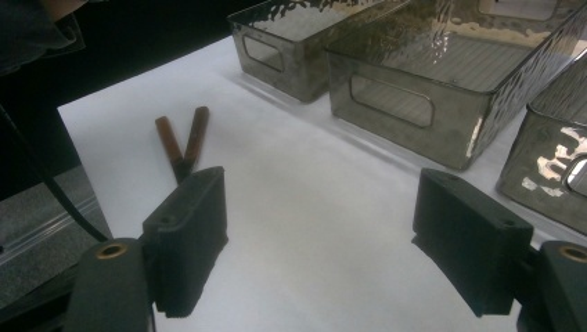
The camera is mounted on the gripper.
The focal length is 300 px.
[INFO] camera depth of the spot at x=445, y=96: 21.6 centimeters
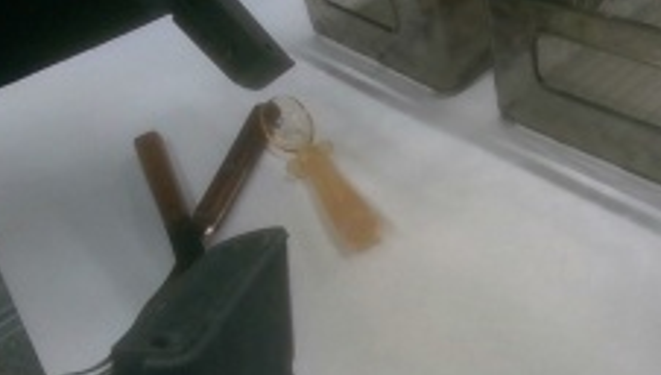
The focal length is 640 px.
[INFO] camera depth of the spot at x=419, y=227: 28.9 centimeters
